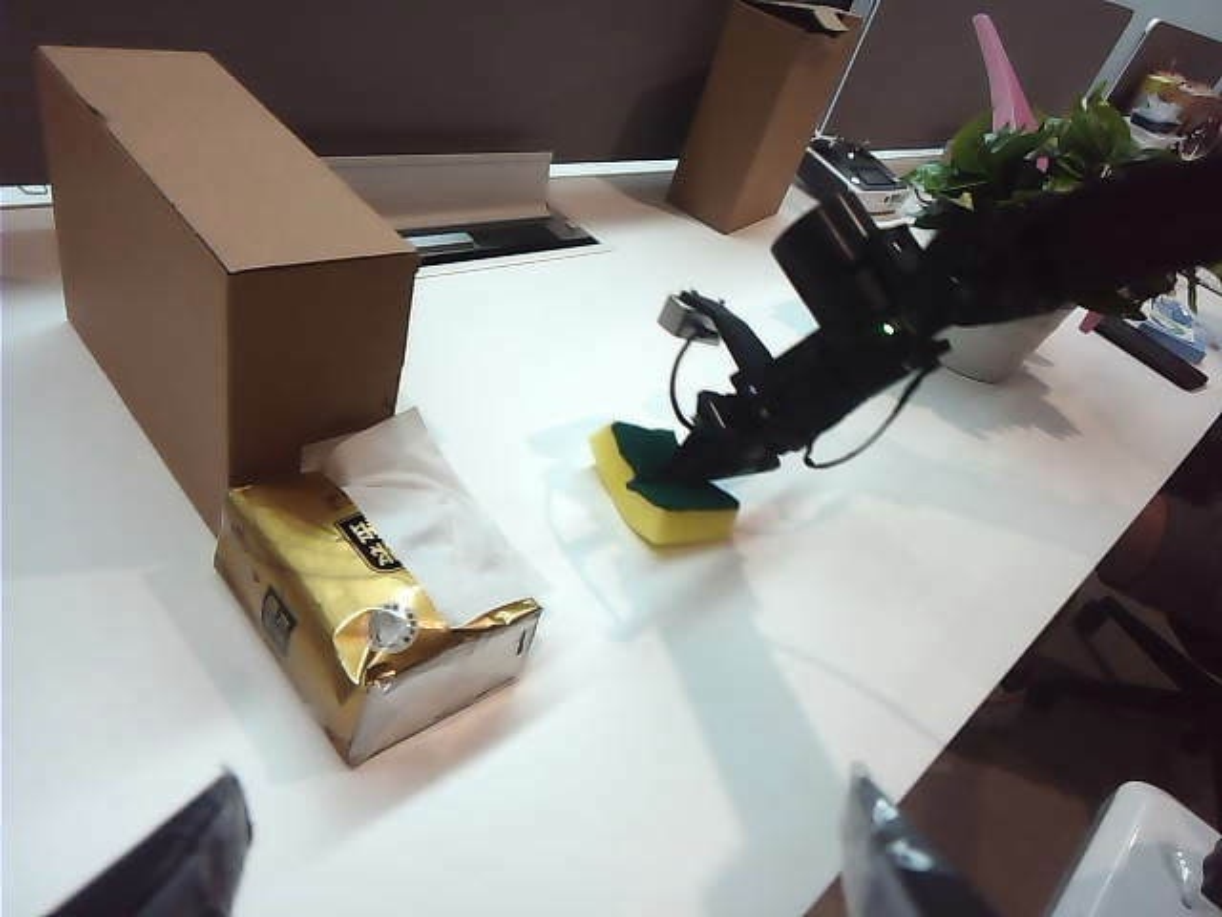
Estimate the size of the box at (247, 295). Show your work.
Real size ≈ 25.5 cm
Edges: (81, 48), (340, 432)
Size in the image = √((340 − 81)² + (432 − 48)²) = 463 px
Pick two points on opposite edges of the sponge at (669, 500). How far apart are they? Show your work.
Real size ≈ 10.8 cm
Edges: (601, 428), (709, 541)
Size in the image = √((709 − 601)² + (541 − 428)²) = 156 px
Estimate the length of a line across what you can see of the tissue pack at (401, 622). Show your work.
Real size ≈ 13.9 cm
Edges: (304, 474), (457, 707)
Size in the image = √((457 − 304)² + (707 − 474)²) = 279 px
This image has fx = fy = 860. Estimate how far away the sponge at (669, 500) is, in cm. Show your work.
Depth = focal length × real size / size in the image = 860 × 10.8 / 156 = 59.5 cm
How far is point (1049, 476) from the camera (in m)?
0.830
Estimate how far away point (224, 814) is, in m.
0.089
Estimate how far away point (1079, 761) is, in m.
1.616
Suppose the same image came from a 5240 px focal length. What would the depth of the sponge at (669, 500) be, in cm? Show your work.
Depth = focal length × real size / size in the image = 5240 × 10.8 / 156 = 362.8 cm
